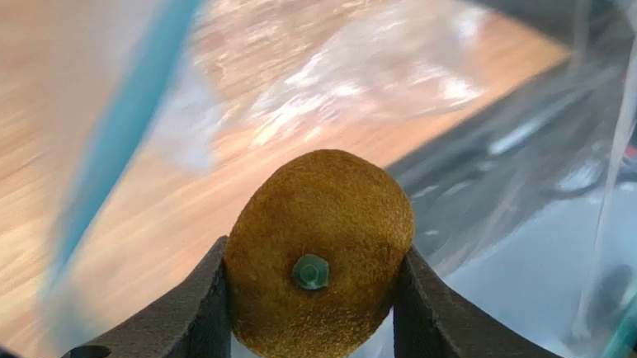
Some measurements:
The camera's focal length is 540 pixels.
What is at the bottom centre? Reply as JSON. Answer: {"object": "rounded brown item with a small green dot in its middle"}
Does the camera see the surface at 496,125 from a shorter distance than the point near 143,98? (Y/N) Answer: N
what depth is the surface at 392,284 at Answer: about 12.5 cm
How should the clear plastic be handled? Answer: Pinch it gently at a loose fold and lift slowly so it doesn't snag or tear.
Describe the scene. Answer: A rounded brown item with a green dot sits between dark gripper fingers at the bottom of the view. Behind it, out of focus, are clear plastic and a light wood-coloured surface. A blurry light blue strip runs down the left side, and there are dark and pale blue areas on the right.
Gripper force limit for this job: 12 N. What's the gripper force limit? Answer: 12 N
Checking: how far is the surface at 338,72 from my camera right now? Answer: about 26.3 cm
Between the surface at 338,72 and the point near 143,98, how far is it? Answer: about 9.5 cm
